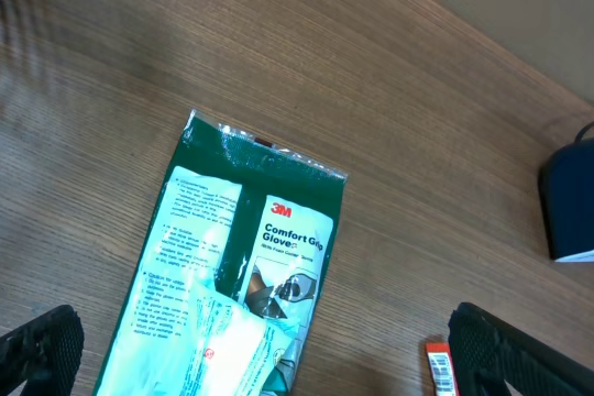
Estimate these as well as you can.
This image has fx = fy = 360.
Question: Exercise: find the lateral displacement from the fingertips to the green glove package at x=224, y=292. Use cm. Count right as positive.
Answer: -3.2

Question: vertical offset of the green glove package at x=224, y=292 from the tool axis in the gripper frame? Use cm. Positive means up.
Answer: -9.2

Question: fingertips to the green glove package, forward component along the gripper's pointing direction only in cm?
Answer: 12.0

